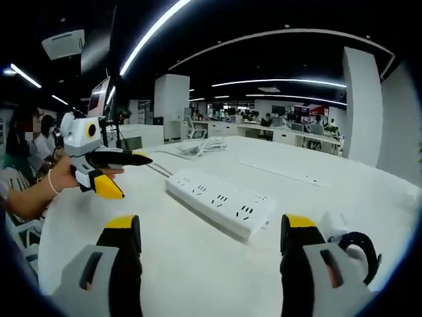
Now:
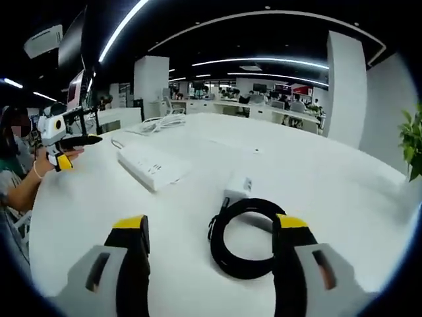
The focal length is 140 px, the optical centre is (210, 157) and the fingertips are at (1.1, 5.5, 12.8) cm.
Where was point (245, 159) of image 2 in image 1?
[311, 192]
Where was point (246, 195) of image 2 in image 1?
[346, 231]
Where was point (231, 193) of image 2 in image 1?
[336, 232]
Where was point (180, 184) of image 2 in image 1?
[274, 228]
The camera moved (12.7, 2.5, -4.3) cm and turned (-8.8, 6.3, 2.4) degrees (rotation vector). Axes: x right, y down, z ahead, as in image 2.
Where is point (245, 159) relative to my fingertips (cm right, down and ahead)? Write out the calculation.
Match in image 1: (311, 192)
Lens distortion: too large to triangulate
Estimated depth: about 34.8 cm
Right of the camera: about 9.0 cm
Down from the camera: about 0.4 cm
Offset = (right, down, depth) - fingertips = (9.0, 0.4, 34.8) - (1.1, 5.5, 12.8) = (7.9, -5.1, 22.0) cm
If I closed now, would that point be between the fingertips? no
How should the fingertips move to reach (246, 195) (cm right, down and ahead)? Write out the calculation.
Match in image 1: (346, 231)
Lens distortion: too large to triangulate
Estimated depth: about 17.0 cm
Right of the camera: about 4.6 cm
Down from the camera: about 4.8 cm
Offset = (right, down, depth) - fingertips = (4.6, 4.8, 17.0) - (1.1, 5.5, 12.8) = (3.5, -0.7, 4.2) cm
If I closed now, would that point be between the fingertips? no
